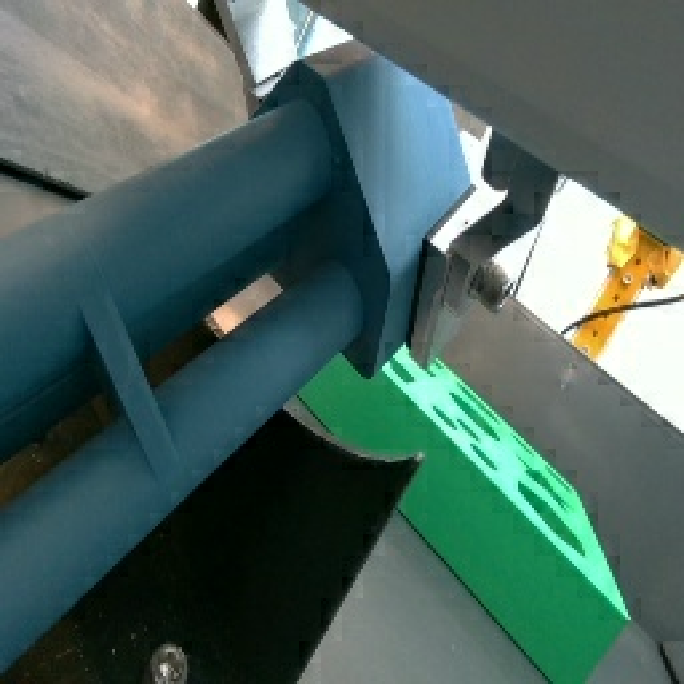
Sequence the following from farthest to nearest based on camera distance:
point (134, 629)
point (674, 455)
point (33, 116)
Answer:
point (674, 455)
point (33, 116)
point (134, 629)

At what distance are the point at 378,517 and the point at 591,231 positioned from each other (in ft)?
4.943

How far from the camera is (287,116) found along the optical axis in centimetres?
9.7

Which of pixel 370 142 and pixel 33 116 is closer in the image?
pixel 370 142

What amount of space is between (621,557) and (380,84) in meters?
0.486

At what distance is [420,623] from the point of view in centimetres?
19.8

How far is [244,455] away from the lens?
4.76 inches

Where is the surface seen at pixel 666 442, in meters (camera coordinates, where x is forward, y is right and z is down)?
(0.436, 0.351, 0.079)

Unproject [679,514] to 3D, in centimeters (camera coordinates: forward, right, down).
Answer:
(42.1, 35.3, 13.2)

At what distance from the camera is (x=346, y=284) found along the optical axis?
0.363 feet

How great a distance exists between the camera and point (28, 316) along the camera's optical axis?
0.213 ft

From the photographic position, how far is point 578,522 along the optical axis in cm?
31.7

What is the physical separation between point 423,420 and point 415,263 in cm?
16.5

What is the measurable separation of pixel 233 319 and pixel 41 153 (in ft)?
0.503

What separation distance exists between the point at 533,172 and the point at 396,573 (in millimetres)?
173

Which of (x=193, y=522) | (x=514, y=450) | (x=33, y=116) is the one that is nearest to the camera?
(x=193, y=522)

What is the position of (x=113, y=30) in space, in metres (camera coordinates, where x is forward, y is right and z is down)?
(0.349, -0.186, -0.197)

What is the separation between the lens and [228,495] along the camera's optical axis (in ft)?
0.403

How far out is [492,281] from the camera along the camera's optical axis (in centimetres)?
10.7

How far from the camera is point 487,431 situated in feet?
1.249

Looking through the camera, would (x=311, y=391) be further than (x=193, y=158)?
Yes

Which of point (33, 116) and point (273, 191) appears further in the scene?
point (33, 116)
